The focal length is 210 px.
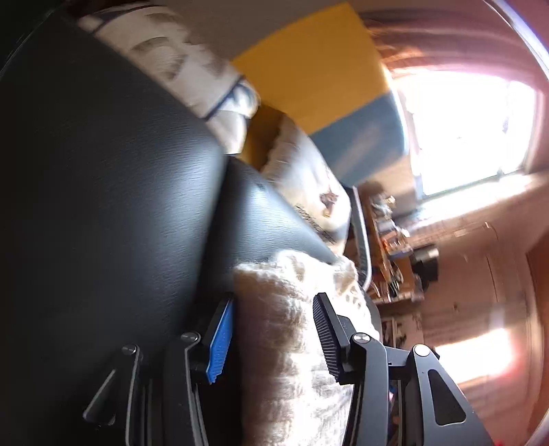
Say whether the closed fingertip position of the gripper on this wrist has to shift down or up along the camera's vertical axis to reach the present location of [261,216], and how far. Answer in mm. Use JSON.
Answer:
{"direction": "up", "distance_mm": 57}

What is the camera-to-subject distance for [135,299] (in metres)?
0.087

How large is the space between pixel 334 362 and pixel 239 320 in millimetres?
61

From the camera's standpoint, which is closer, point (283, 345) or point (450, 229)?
point (283, 345)

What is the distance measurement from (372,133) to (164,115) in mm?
791

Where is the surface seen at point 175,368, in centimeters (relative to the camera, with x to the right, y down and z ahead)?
(-3.5, 4.6, 5.9)

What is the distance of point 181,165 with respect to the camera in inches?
5.24

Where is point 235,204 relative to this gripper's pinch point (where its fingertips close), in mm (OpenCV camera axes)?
(-32, -65, 42)

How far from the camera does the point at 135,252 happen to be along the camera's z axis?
9.4 cm

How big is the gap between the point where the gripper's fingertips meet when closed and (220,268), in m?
0.042

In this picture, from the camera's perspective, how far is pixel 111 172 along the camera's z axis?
0.087 metres

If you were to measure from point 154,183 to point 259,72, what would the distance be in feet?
1.886

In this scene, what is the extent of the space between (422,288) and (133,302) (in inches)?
113.77

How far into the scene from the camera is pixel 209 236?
0.475 ft

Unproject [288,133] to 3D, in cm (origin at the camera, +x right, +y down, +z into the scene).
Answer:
(4.3, -32.1, 58.1)

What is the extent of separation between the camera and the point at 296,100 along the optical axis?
1.835 ft

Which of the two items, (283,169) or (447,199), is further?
(447,199)

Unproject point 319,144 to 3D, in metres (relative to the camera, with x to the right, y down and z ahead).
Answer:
(0.166, -0.349, 0.705)

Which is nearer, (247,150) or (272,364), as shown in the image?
(272,364)

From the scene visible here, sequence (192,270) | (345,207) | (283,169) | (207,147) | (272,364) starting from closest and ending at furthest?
(272,364), (192,270), (207,147), (283,169), (345,207)

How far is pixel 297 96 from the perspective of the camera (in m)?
0.547

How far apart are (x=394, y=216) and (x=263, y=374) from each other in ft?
5.945

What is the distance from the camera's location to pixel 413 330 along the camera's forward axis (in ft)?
7.499

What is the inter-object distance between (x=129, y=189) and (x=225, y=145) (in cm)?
31.9

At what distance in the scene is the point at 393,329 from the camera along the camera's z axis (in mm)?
2357

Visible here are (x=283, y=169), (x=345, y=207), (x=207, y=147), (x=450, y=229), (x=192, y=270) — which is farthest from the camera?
(x=450, y=229)

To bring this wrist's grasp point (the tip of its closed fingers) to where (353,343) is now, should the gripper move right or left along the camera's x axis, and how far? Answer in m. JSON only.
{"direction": "right", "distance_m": 0.033}
